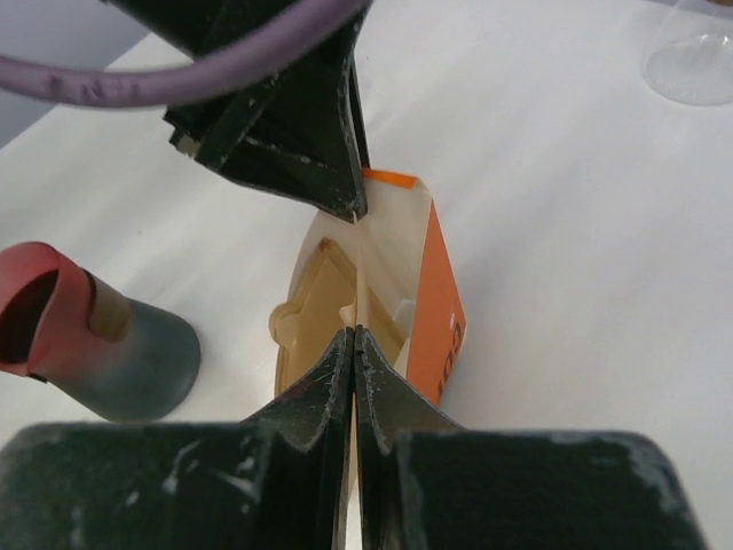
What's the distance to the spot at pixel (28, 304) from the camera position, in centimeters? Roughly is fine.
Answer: 28 centimeters
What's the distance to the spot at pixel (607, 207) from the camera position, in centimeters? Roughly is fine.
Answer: 33 centimeters
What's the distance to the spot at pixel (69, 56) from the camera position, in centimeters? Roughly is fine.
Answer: 62 centimeters
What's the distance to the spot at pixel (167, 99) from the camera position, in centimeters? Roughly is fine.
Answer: 10 centimeters
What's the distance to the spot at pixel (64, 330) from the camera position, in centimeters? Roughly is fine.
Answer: 24 centimeters
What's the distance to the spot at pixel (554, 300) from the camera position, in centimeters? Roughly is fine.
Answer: 31 centimeters
